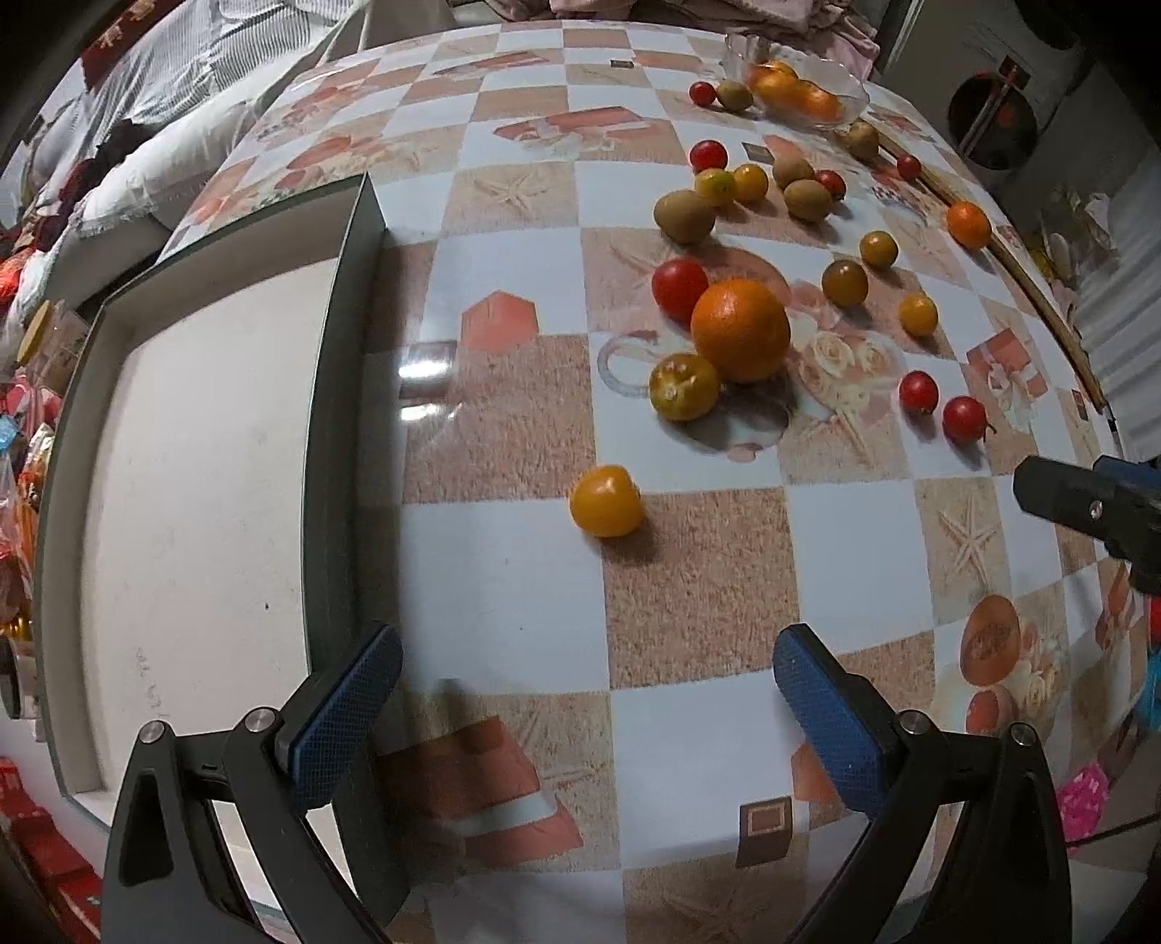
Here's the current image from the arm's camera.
Reading the photo row by row from the bottom, which of the small yellow tomato located at (606, 506) or the big orange located at (739, 326) would you reach first?
a. the small yellow tomato
b. the big orange
Answer:
a. the small yellow tomato
If the robot must leave behind whichever item appears nearer the top of the photo, which of the small yellow tomato located at (606, 506) or the big orange located at (739, 326) does it take?
a. the big orange
b. the small yellow tomato
Answer:
b. the small yellow tomato
